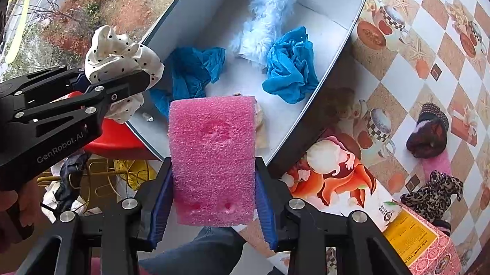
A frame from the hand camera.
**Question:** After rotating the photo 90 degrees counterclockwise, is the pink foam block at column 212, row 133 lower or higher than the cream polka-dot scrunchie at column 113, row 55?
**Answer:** Higher

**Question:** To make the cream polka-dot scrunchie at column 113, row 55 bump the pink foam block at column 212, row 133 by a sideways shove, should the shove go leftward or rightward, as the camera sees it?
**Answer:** Rightward

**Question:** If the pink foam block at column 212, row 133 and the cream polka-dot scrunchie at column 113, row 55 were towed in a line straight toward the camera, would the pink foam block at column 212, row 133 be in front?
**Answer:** Yes

